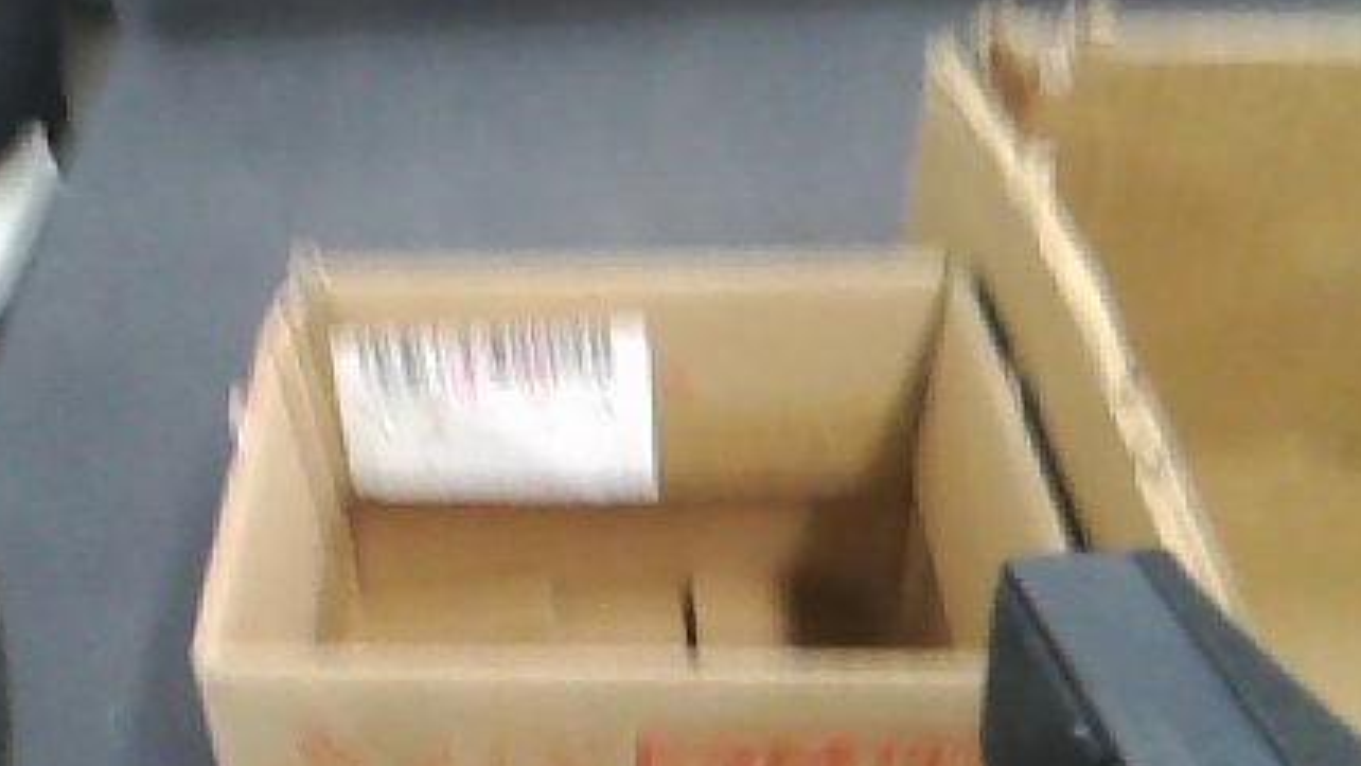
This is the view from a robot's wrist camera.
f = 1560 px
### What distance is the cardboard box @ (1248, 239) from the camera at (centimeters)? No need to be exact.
52 cm

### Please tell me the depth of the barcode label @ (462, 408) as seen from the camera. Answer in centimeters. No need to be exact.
49 cm

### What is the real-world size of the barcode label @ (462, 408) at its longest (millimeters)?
98 mm

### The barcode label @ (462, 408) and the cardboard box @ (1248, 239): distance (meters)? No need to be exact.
0.27 m

